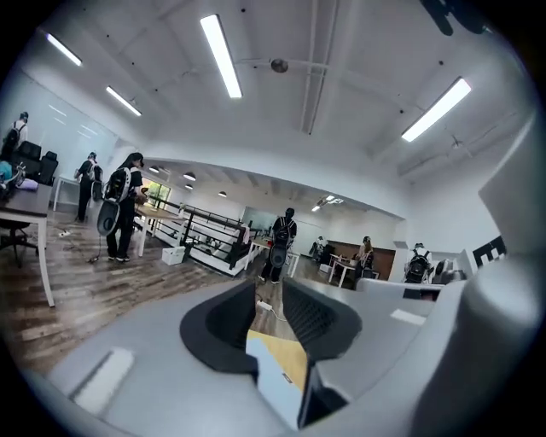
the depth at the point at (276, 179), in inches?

I'd estimate 104.0 inches.

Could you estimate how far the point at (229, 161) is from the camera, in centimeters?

Roughly 270.8 centimeters from the viewpoint.

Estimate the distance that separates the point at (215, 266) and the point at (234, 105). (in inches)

About 142.7 inches, straight-line.

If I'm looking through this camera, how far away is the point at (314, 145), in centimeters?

Somewhere near 259.4 centimeters.

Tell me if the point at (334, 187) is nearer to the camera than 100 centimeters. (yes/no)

no

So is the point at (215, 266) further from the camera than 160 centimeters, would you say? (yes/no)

yes

